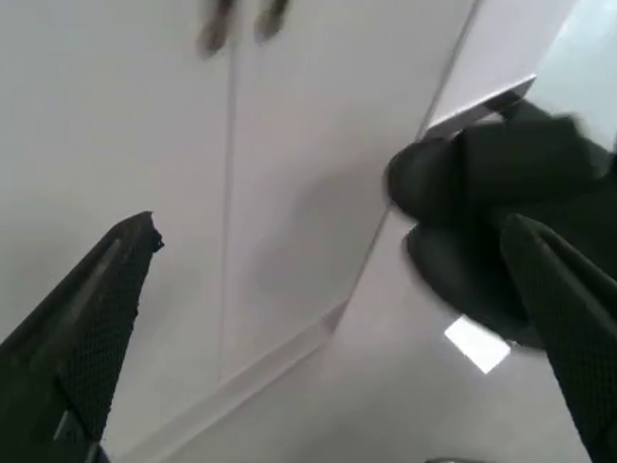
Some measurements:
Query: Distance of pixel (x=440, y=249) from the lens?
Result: 13 in
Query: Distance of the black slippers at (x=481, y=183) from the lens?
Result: 12 in
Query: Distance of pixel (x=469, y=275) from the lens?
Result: 12 in
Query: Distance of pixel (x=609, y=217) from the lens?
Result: 11 in
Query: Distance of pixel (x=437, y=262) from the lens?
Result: 13 in
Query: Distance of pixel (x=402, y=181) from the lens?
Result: 13 in
